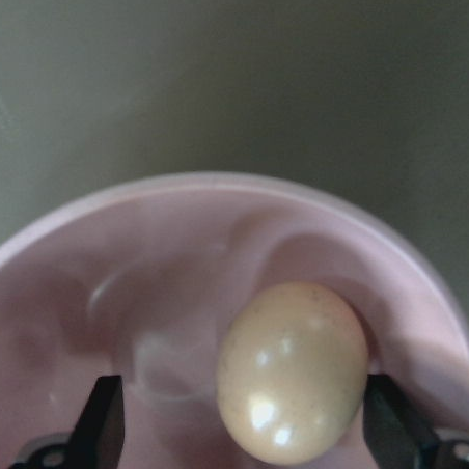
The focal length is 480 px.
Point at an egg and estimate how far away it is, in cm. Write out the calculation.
Position in the image: (292, 364)
Endpoints: (217, 373), (366, 373)
Apparent size = 366 - 217 = 149 px
True size ≈ 4.0 cm
Depth = focal length · true size / apparent size = 480 · 4.0 / 149 = 12.9 cm
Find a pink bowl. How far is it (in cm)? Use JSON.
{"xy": [129, 282], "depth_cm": 14.8}
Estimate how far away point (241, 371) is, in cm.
12.5
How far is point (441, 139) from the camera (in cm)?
15.3
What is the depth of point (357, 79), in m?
0.148
